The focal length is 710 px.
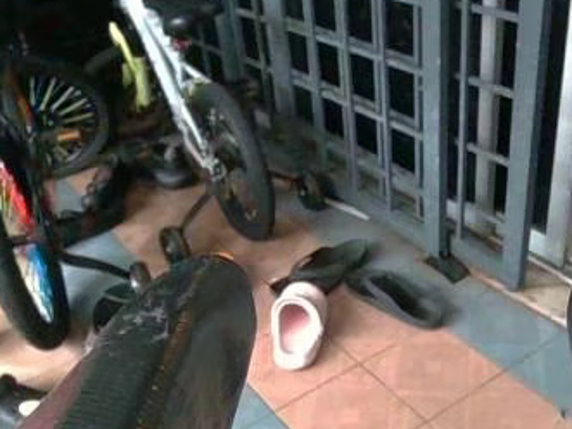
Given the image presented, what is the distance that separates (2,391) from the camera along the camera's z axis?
3.942 ft

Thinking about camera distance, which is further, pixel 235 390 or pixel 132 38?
pixel 132 38

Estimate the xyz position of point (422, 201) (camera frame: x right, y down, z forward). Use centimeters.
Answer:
(28.1, -2.6, 143.1)

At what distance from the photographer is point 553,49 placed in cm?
121.0

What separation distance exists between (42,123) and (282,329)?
84.3cm

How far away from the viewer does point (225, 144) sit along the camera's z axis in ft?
4.99

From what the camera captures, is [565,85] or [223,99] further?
[223,99]

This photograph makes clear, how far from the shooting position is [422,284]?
1367 mm

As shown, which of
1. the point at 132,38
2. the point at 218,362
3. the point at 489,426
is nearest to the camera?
the point at 218,362

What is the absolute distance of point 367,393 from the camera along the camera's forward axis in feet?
3.81

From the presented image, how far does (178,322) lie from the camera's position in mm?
78

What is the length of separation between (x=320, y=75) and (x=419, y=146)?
0.33 m

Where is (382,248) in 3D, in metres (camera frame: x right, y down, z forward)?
(0.206, 0.072, 1.480)

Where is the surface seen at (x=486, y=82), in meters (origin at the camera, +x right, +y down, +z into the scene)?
(0.355, -0.234, 1.226)

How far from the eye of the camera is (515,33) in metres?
1.16

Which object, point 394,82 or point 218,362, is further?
point 394,82

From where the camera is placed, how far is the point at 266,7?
5.428ft

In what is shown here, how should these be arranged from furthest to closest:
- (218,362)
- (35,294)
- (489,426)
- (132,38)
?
1. (132,38)
2. (35,294)
3. (489,426)
4. (218,362)

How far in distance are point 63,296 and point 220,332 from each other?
4.404 feet

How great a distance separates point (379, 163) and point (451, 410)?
589 mm

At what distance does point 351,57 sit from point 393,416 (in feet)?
2.47

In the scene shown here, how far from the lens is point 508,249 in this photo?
128.3cm

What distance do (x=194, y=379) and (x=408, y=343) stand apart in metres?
1.21
